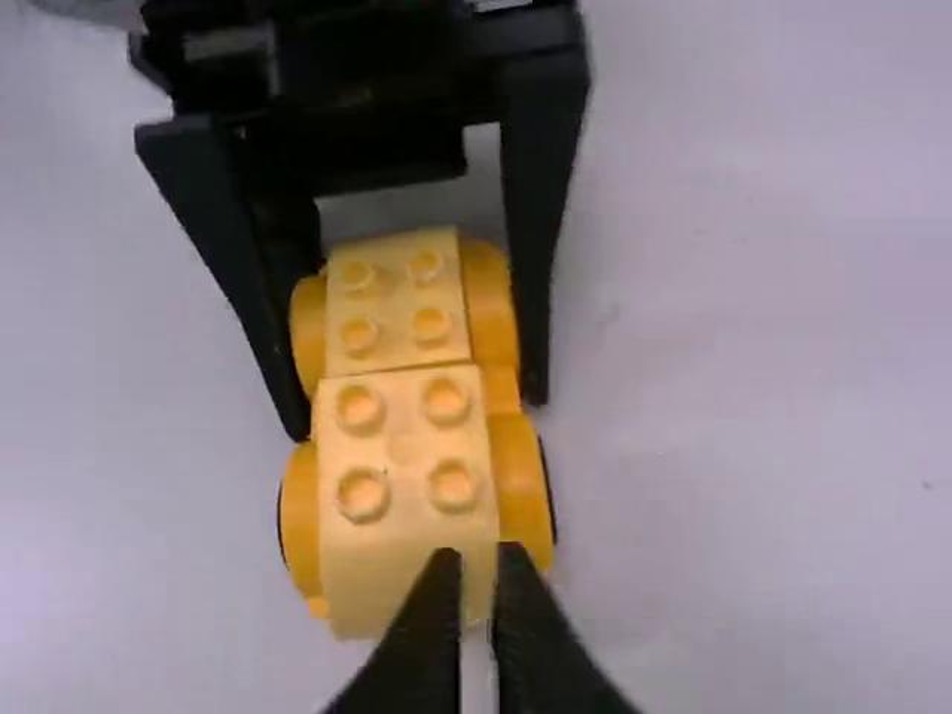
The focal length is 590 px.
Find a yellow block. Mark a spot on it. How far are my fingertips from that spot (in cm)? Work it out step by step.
Where the fingertips would meet: pixel (482, 577), depth ≈ 9.5 cm
Yellow block: pixel (405, 464), depth ≈ 11.5 cm
Forward = object depth - fingertip depth = 11.5 - 9.5 = 2.0 cm
Right of the fingertips ≈ -1.5 cm
Down from the fingertips ≈ -1.5 cm
Distance = √(forward² + right² + down²) = √(2.0² + (-1.5)² + (-1.5)²) = 2.9 cm
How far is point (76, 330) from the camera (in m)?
0.19
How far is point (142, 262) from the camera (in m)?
0.20
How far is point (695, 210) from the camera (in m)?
0.19
